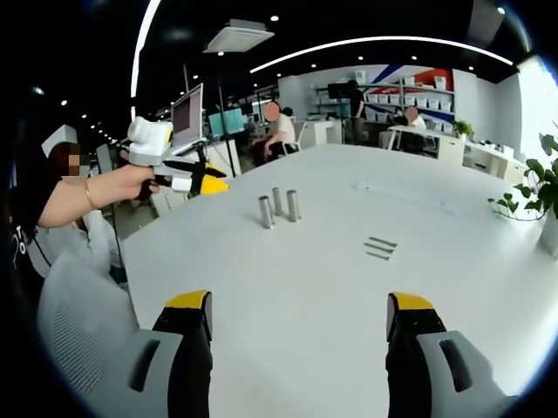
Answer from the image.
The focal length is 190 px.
Does the camera see point (428, 131) at a greater distance than the pins located at (279, 206)? Yes or no? Answer: yes
Say how far point (344, 300) is from the pins located at (279, 206). Answer: approx 26 centimetres
Quick one: depth of point (272, 261)? Answer: Roughly 29 centimetres.
I need to know if point (418, 326) is closer than 20 centimetres to the camera. Yes or no? Answer: yes
distance from point (418, 326) to point (428, 131)? Answer: Roughly 361 centimetres.
